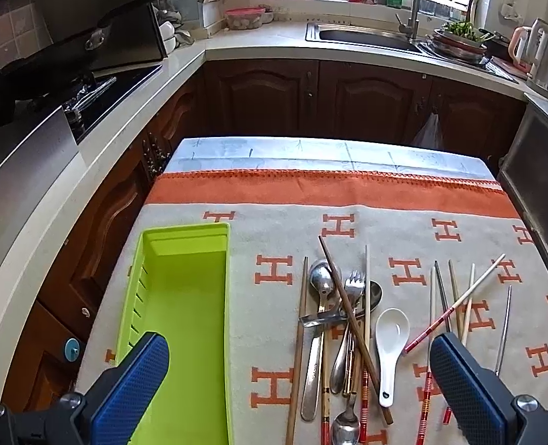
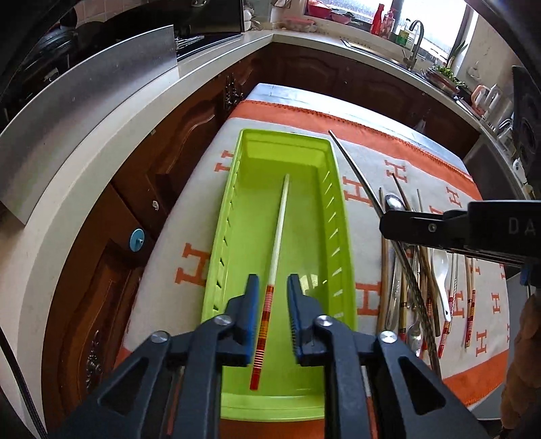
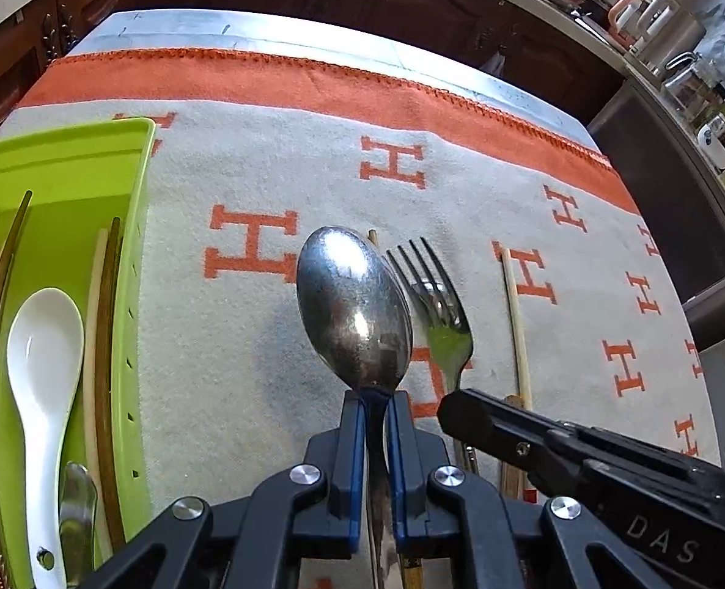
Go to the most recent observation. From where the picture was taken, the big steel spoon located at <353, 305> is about 117 millimeters away.
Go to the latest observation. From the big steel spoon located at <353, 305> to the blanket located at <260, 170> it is 127 millimeters.
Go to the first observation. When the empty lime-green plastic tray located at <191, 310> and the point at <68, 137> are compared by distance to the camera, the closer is the empty lime-green plastic tray located at <191, 310>.
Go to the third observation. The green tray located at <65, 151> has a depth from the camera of 130 millimeters.
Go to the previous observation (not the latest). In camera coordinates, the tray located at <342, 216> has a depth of 190 millimeters.
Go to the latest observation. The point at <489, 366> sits 190 millimeters from the camera.
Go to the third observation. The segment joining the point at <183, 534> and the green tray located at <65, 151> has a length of 177 millimeters.
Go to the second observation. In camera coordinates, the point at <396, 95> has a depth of 624 millimeters.
